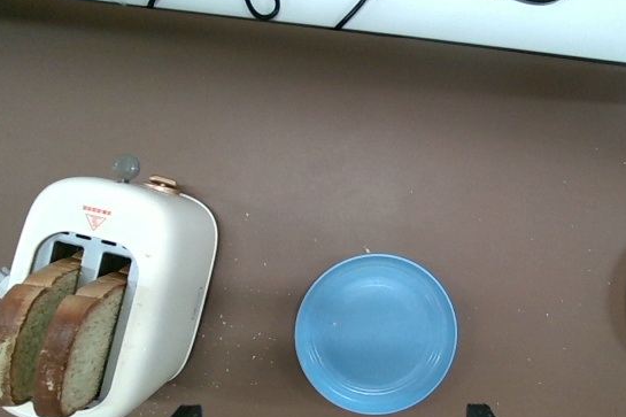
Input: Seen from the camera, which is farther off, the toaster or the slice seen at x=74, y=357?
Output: toaster
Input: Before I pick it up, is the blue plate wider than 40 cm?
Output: no
